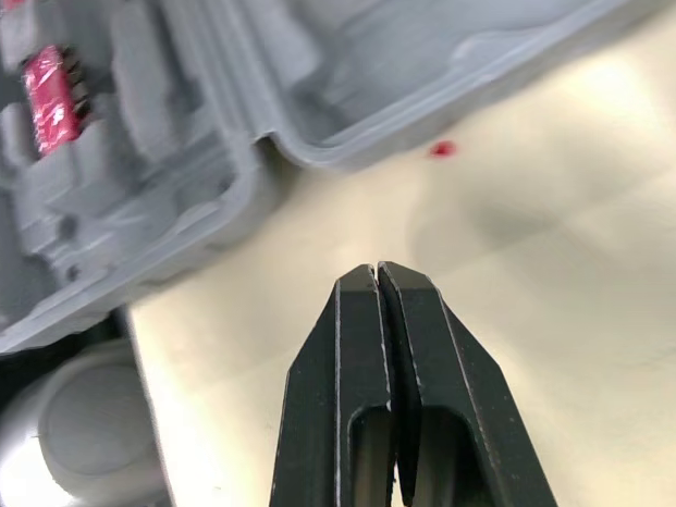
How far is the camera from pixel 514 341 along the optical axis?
0.102 meters

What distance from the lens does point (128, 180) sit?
13.9cm

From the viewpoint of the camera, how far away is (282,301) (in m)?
0.123

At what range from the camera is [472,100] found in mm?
105

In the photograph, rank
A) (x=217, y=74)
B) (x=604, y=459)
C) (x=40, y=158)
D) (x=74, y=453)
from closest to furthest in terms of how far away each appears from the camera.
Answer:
(x=604, y=459)
(x=217, y=74)
(x=40, y=158)
(x=74, y=453)

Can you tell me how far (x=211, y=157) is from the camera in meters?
0.130

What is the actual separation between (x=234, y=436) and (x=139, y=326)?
0.162 feet

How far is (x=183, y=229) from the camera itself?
120mm

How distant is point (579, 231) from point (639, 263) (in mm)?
14

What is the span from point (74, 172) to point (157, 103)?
0.038 meters

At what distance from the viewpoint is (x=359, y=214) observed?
0.118m

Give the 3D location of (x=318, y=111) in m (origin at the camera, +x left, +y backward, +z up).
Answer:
(0.006, -0.117, 0.039)

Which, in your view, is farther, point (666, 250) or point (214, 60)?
point (214, 60)

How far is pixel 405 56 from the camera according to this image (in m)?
0.115

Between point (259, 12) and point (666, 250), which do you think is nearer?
point (666, 250)

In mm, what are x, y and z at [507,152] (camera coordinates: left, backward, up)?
(-44, -109, 26)

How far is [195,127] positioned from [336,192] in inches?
1.92
